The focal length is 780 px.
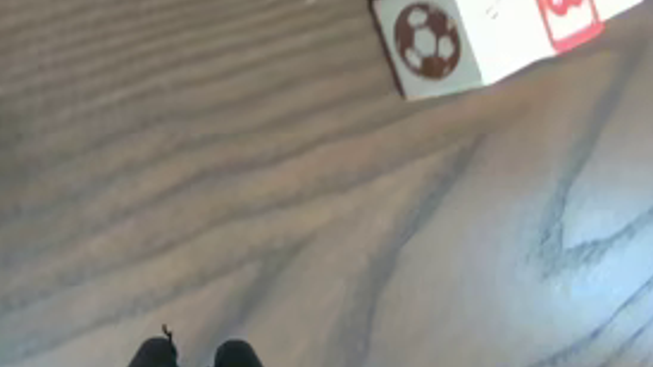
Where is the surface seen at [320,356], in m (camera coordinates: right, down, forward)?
(-0.002, 0.043, 0.200)

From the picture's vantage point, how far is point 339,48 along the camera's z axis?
0.213 metres

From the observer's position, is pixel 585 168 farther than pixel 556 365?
Yes

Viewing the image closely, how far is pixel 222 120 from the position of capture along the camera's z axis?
0.608 ft

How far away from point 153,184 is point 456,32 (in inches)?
3.48

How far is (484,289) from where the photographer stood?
0.798 feet

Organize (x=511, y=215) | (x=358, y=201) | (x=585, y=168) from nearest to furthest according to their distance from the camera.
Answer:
(x=358, y=201) < (x=511, y=215) < (x=585, y=168)

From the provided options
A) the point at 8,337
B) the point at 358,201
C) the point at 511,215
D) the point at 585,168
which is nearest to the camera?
the point at 8,337

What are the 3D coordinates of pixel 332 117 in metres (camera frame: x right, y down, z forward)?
(0.001, -0.018, 0.209)

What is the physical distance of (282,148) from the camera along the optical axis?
0.197 metres

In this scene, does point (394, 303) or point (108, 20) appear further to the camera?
point (394, 303)

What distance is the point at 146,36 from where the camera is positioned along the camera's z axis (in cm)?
17.3

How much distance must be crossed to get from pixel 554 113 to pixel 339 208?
4.08 inches

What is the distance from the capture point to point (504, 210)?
0.829ft

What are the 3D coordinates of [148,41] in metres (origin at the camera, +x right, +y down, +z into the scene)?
(-0.041, -0.033, 0.173)

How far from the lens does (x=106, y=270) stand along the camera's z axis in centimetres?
16.2

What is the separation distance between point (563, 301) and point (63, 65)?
18.2 centimetres

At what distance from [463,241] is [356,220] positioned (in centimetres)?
4.3

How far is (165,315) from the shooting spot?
17.1cm

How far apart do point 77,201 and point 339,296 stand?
0.249ft

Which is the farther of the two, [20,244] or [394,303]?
[394,303]

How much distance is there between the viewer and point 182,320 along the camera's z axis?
0.174 metres

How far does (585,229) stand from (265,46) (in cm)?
14.1
